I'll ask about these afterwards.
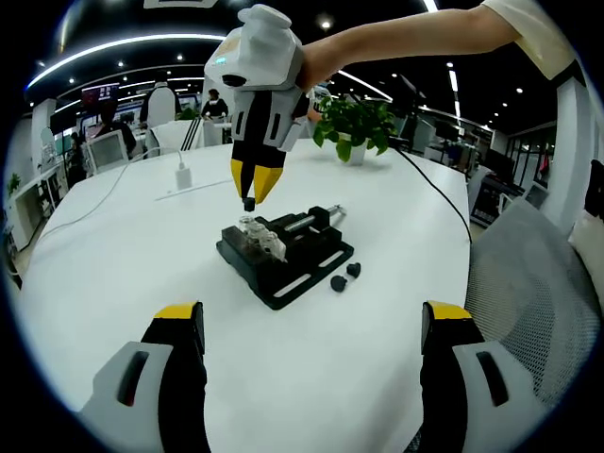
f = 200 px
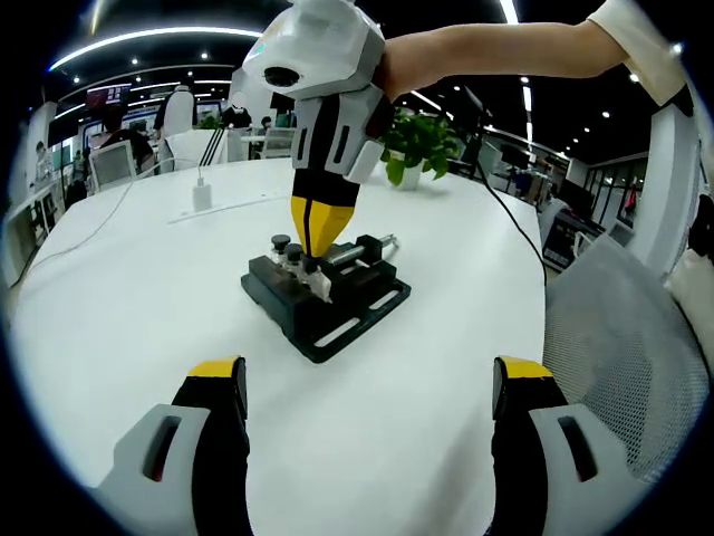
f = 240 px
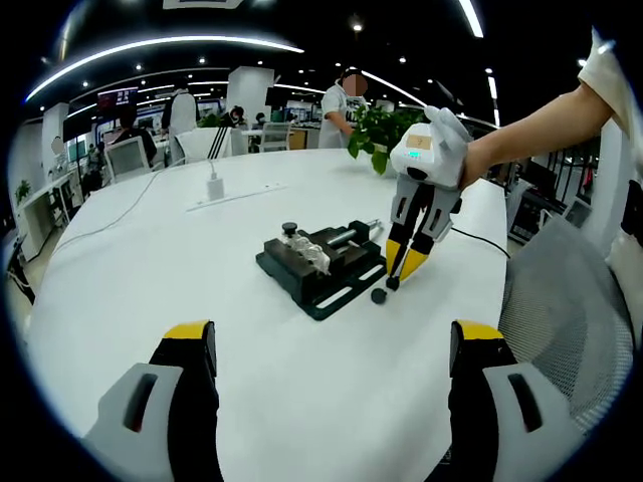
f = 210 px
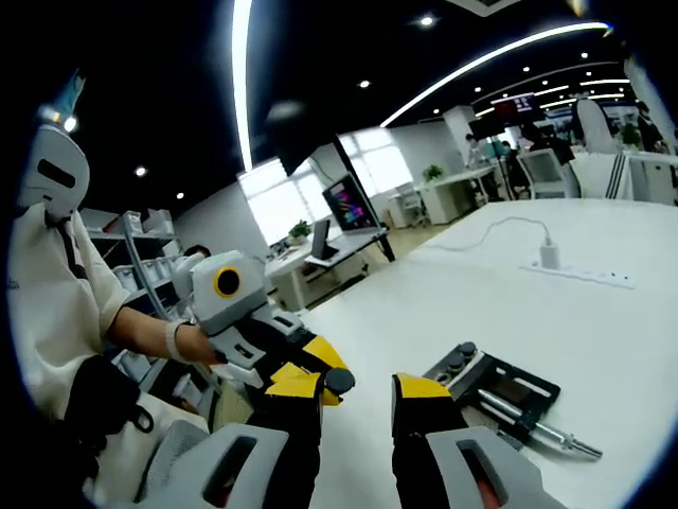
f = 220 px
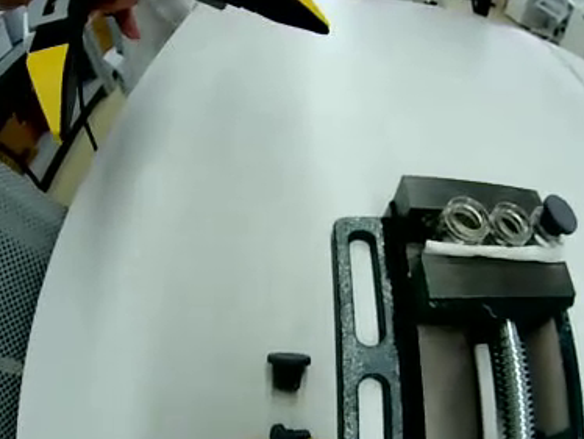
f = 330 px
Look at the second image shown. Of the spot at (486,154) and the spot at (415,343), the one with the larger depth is the spot at (486,154).
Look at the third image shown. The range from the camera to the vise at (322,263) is 23 centimeters.
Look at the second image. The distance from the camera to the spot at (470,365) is 19 centimeters.
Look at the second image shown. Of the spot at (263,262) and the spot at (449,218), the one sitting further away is the spot at (449,218).
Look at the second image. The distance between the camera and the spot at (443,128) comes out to 67 centimeters.
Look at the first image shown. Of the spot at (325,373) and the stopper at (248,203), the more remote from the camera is the stopper at (248,203).
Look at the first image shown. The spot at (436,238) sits 35 centimeters from the camera.
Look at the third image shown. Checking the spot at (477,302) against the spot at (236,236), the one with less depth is the spot at (477,302).
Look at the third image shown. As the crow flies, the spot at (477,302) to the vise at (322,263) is 23 centimeters.
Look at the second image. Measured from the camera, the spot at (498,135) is 467 centimeters away.
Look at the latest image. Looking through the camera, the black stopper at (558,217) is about 10 centimeters away.
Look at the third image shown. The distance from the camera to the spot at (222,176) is 66 centimeters.
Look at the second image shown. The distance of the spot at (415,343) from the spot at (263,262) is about 16 centimeters.
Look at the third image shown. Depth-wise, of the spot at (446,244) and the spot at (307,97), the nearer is the spot at (446,244).
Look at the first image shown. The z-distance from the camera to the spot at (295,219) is 31 centimeters.
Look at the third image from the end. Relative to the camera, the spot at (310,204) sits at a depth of 48 centimeters.
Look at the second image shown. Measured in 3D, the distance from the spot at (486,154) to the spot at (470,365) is 558 centimeters.
